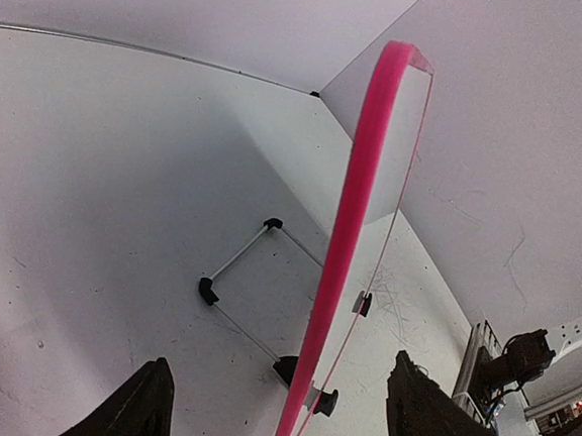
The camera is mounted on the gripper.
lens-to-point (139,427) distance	2.9 in
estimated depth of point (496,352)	26.9 in
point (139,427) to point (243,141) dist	17.6 in
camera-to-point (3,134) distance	8.9 in
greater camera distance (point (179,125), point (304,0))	point (304,0)
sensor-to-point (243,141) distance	19.2 in
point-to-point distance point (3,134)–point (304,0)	22.2 in
